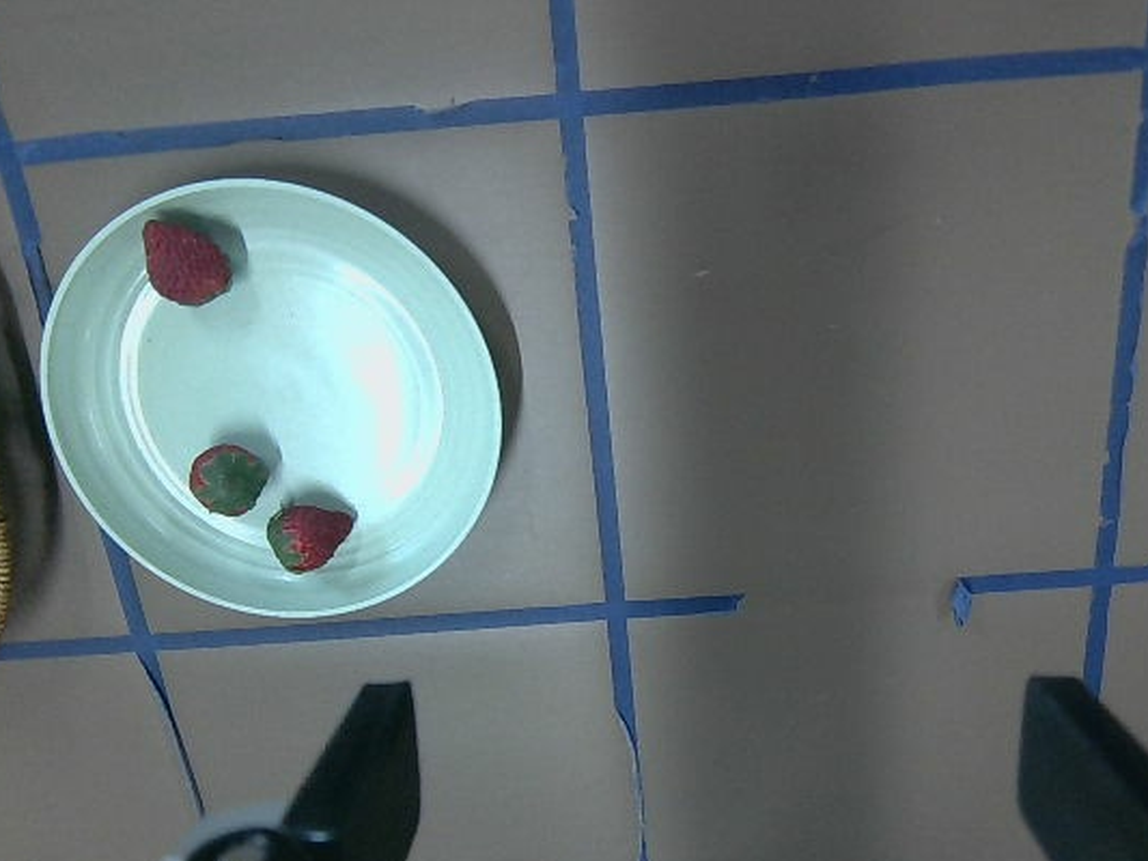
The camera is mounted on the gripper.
Width-wise, the plate near <341, 364> comes in at 7.7 inches.
